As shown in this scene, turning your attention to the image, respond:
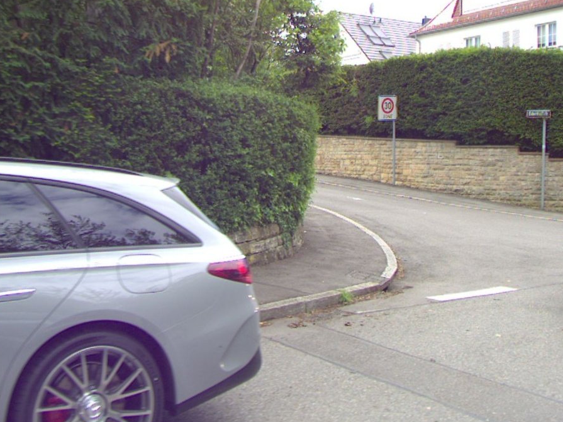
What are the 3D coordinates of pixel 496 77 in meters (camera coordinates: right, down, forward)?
(6.55, -3.97, 19.71)

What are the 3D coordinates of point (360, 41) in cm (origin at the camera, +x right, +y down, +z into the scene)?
(635, -1321, 5051)

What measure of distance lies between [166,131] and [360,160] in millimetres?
17741

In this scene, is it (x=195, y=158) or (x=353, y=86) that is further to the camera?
(x=353, y=86)

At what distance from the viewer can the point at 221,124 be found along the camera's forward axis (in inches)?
297

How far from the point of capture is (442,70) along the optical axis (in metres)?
20.8

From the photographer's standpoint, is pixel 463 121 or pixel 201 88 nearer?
pixel 201 88

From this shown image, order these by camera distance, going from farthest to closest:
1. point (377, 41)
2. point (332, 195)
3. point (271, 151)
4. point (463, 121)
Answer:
1. point (377, 41)
2. point (463, 121)
3. point (332, 195)
4. point (271, 151)

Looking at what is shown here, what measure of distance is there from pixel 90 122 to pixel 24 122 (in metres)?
0.68

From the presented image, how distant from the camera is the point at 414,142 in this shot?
22.2 meters

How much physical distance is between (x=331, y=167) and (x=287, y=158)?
16.0 meters

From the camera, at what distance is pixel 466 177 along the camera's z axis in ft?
68.4

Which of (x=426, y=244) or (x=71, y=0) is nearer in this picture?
(x=71, y=0)

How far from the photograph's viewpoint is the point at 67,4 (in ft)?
19.5

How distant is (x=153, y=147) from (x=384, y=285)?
3851 mm

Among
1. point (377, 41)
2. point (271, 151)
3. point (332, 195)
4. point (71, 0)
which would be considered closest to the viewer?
point (71, 0)

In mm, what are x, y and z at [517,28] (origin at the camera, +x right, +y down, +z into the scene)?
(12336, -9298, 33770)

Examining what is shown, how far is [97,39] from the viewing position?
20.5 ft

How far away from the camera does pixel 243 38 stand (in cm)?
948

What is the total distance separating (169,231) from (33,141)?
11.3 feet

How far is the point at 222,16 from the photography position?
8.33 metres

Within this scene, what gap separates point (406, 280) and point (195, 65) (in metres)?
4.06

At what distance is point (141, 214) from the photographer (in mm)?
3159
